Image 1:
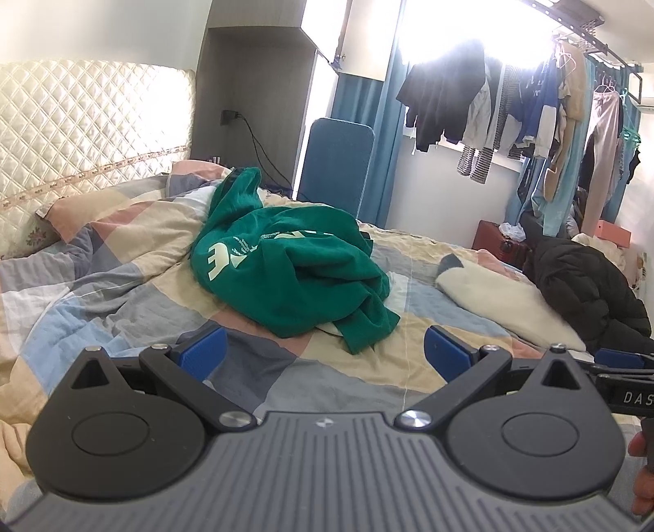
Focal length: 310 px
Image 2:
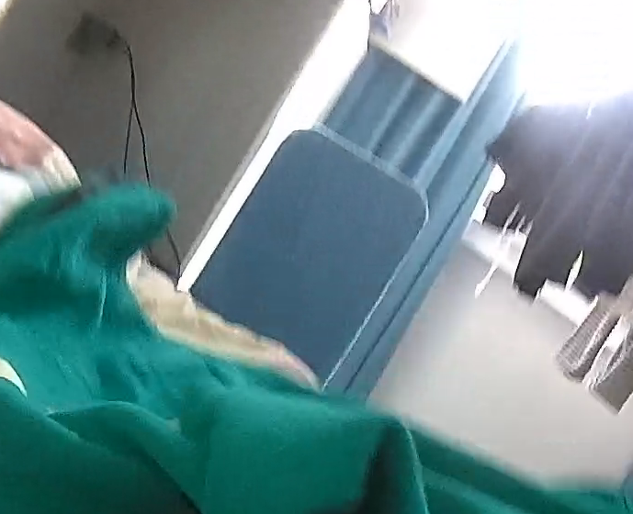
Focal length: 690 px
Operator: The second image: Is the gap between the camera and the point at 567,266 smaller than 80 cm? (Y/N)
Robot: N
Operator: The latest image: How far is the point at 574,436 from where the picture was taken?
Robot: 267.8 cm
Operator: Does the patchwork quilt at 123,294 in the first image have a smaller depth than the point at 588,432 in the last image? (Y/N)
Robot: Y
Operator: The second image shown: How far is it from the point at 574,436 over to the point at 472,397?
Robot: 48.4 cm
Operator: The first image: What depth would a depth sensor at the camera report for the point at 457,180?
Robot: 270.1 cm
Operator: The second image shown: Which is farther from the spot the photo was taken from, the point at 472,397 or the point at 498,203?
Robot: the point at 472,397
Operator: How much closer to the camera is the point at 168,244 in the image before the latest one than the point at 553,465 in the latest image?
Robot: 200.4 cm
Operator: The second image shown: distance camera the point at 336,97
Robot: 255.6 cm
